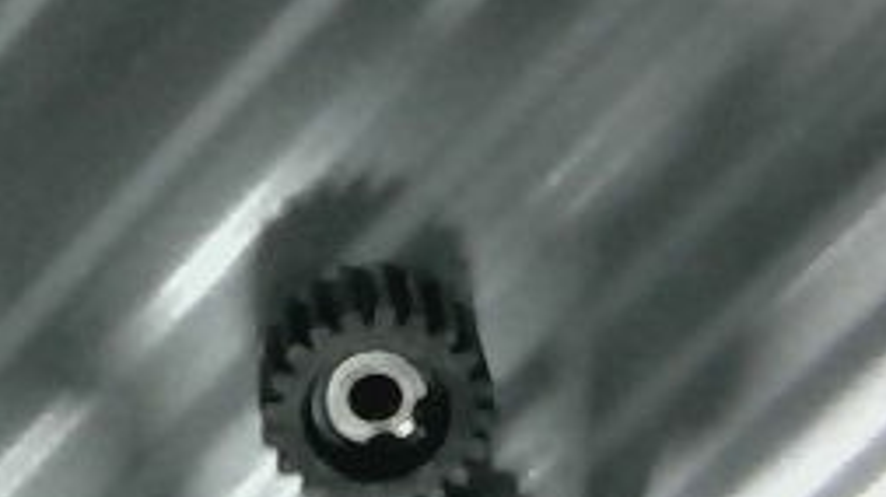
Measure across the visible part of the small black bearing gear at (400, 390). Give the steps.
Actual size ≈ 2.0 cm
Endpoints: (264, 390), (492, 390)
Size in the image = 492 − 264 = 228 px
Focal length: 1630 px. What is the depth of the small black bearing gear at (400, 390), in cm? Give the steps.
Depth = focal length × actual size / size in the image = 1630 × 2.0 / 228 = 14.3 cm
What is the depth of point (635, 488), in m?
0.157
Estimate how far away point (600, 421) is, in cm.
15.6
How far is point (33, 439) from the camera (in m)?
0.160
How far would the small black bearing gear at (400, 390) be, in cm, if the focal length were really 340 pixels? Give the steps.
Depth = focal length × actual size / size in the image = 340 × 2.0 / 228 = 3.0 cm
